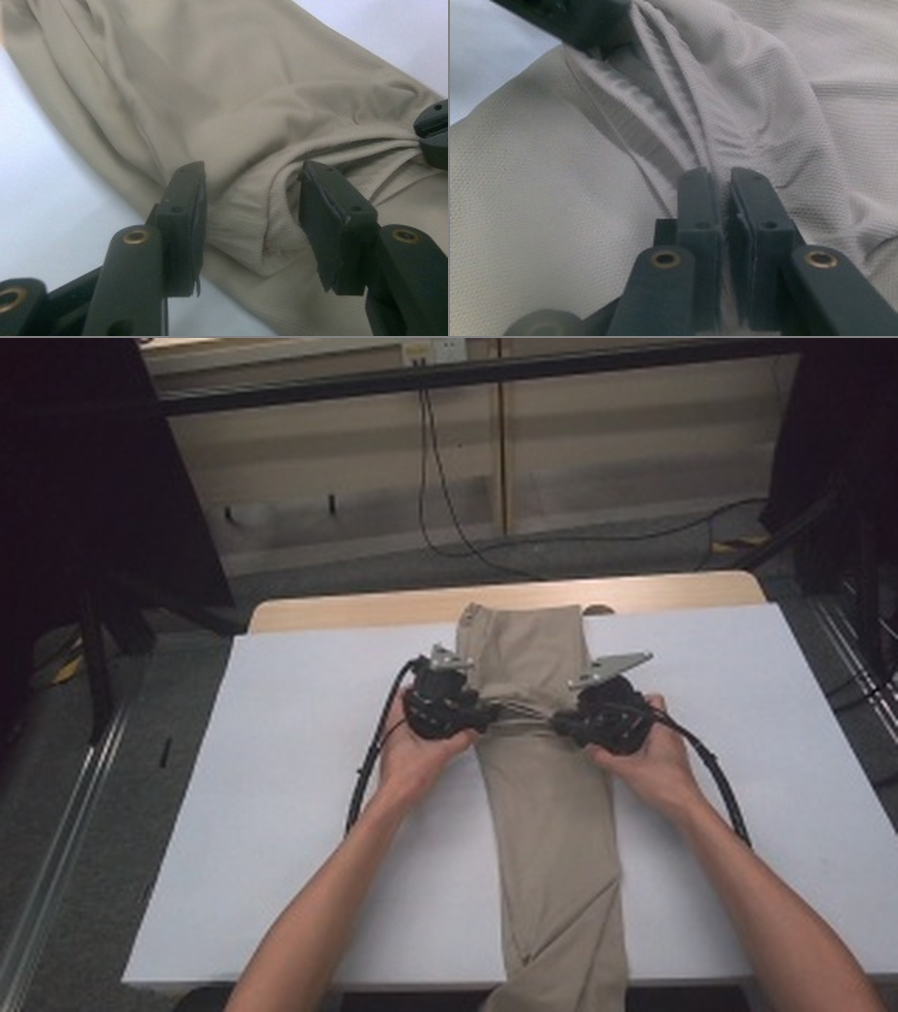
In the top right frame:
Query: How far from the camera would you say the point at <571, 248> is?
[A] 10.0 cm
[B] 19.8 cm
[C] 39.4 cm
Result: A
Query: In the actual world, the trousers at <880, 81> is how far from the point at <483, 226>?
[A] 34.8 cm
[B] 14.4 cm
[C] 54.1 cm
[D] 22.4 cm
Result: B
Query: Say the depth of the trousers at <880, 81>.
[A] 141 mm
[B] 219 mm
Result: A
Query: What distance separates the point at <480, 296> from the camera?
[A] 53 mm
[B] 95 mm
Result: B
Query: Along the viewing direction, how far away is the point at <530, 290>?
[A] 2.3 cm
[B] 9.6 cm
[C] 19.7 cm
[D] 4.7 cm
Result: B
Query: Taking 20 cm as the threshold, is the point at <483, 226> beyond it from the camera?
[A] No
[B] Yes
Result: A
